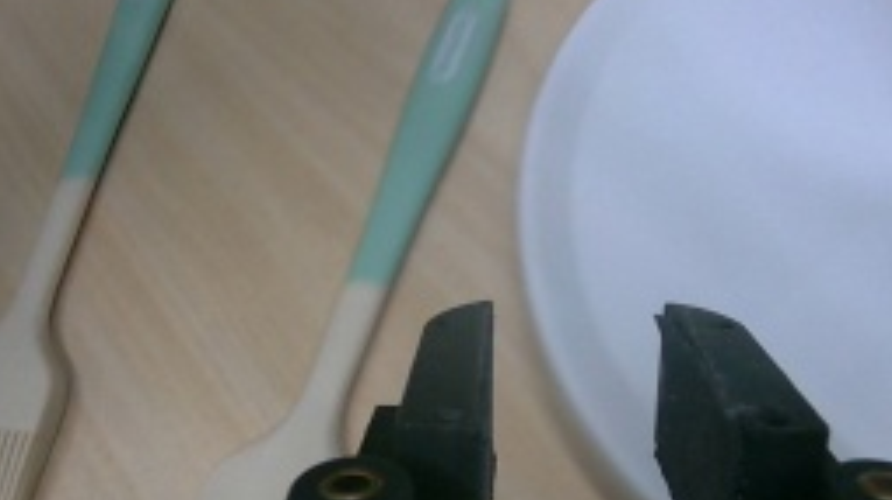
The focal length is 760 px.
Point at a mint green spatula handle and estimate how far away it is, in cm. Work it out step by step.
Position in the image: (459, 47)
Opposite edges: (404, 111), (460, 133)
Size in pixels = sqrt((460 - 404)**2 + (133 - 111)**2) = 60 px
Real size ~ 1.6 cm
Depth = focal length * real size / size in pixels = 760 * 1.6 / 60 = 20.3 cm
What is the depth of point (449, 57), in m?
0.20
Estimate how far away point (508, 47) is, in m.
0.21
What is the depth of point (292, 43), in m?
0.22
